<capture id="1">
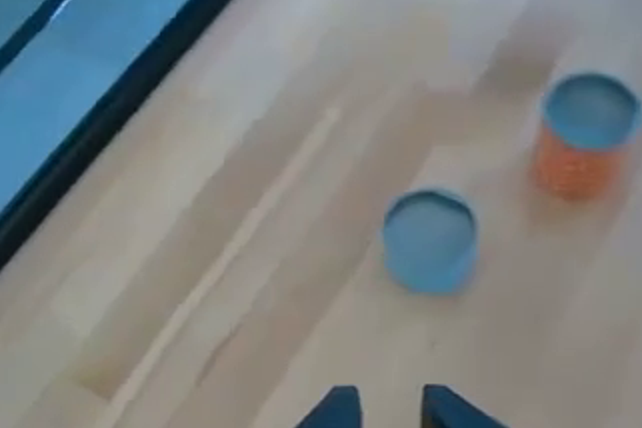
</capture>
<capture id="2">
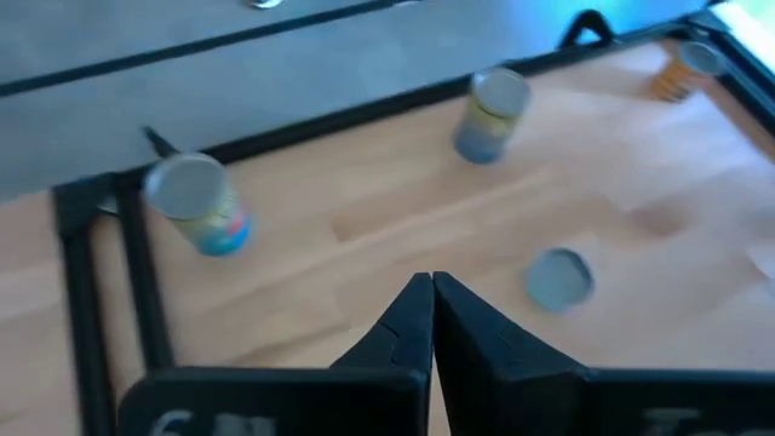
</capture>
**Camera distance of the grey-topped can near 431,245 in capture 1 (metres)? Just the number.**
0.438

